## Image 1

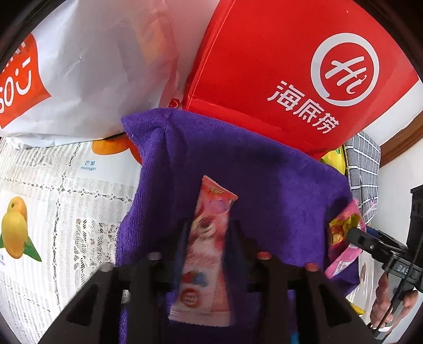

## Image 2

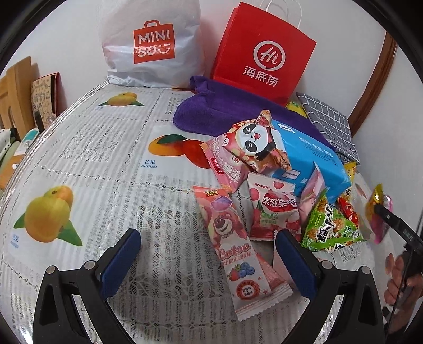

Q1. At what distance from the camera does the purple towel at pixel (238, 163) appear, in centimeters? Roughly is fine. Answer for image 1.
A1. 17 cm

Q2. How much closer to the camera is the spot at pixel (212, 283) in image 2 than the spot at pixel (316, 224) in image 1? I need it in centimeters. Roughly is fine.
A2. 8 cm

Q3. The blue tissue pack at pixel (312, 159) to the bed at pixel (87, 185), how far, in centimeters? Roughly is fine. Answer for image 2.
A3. 26 cm

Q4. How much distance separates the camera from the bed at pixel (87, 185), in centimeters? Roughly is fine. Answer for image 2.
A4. 13 cm

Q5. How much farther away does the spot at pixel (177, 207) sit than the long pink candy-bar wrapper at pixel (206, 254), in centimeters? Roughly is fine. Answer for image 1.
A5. 4 cm

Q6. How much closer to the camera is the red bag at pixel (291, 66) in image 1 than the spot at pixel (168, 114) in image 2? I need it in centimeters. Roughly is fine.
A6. 16 cm

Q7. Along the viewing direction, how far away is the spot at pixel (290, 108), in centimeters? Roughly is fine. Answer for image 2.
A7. 41 cm

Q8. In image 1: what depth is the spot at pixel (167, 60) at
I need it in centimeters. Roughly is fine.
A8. 11 cm

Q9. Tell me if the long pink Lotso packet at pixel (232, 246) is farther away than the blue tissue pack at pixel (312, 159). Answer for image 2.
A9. no

